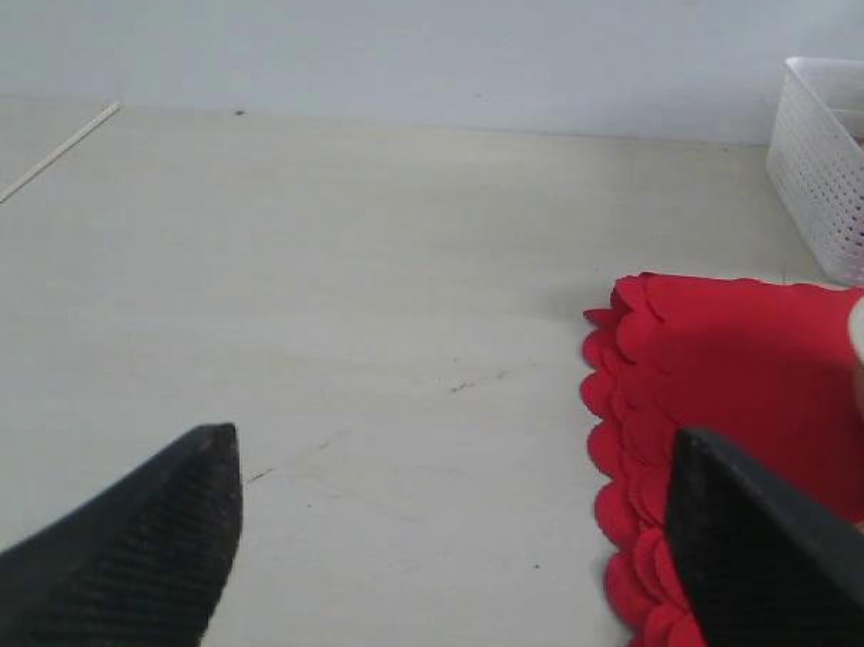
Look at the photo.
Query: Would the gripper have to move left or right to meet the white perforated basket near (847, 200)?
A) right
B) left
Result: A)
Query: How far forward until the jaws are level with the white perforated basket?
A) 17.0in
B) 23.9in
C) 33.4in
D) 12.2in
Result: D)
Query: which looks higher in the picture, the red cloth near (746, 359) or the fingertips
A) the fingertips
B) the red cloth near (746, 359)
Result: B)
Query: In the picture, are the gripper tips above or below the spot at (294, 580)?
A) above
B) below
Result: A)
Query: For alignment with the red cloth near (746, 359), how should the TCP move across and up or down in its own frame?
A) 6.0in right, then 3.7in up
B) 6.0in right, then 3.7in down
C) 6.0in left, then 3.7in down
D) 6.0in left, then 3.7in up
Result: B)
